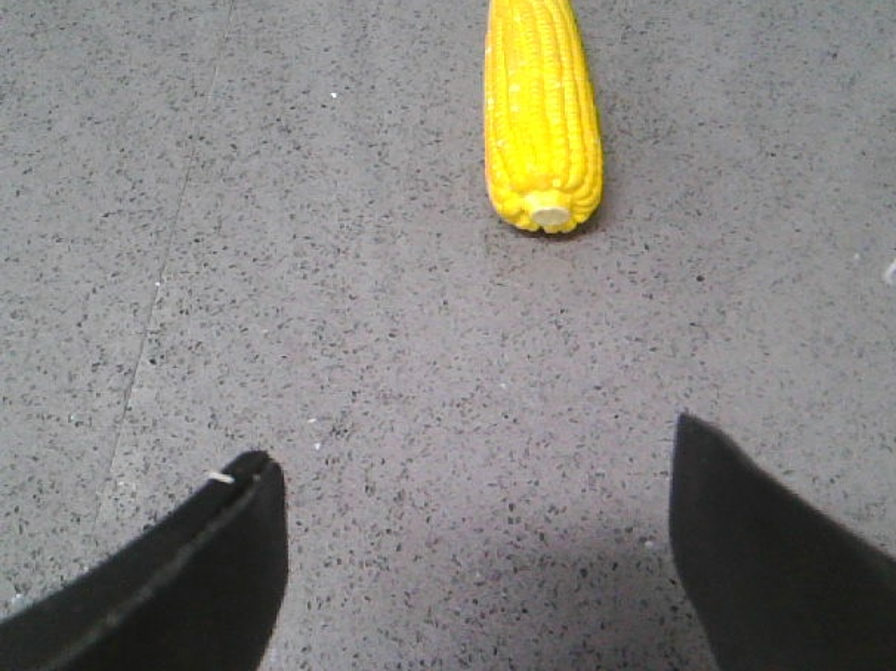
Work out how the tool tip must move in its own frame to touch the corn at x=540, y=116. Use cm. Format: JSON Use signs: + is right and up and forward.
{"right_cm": 2.6, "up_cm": 3.5, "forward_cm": 22.2}
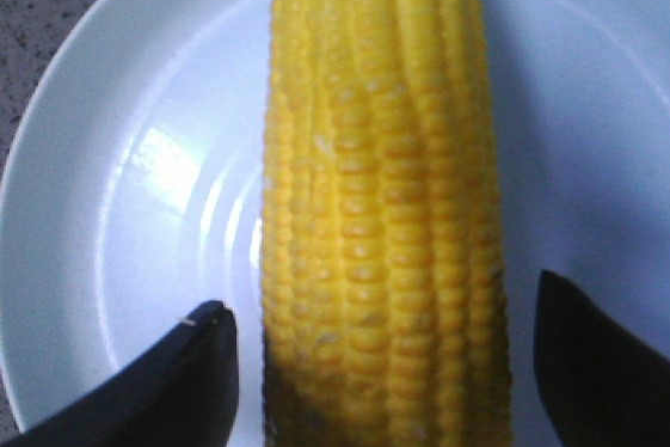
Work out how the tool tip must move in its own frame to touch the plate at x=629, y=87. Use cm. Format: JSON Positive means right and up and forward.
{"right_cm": 5.9, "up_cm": 4.0, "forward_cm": 4.8}
